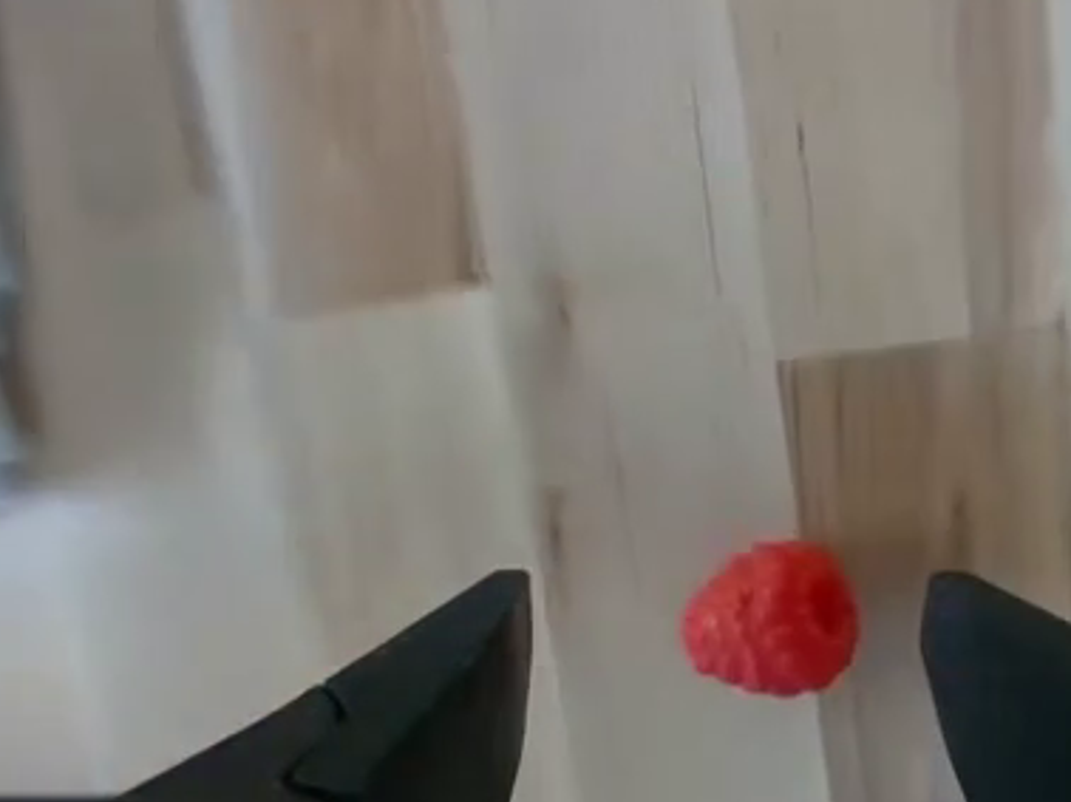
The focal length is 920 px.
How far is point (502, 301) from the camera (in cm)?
14.9
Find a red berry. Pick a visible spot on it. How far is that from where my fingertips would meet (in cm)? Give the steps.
Where the fingertips would meet: at (749, 619), depth ≈ 11.0 cm
Red berry: at (774, 616), depth ≈ 13.1 cm
Forward = object depth - fingertip depth = 13.1 - 11.0 = 2.1 cm
Right of the fingertips ≈ 0.6 cm
Down from the fingertips ≈ 0.3 cm
Straight-line distance = sqrt(forward^2 + right^2 + down^2) = sqrt(2.1^2 + 0.6^2 + 0.3^2) = 2.2 cm
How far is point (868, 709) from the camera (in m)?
0.151
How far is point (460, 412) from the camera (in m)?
0.153
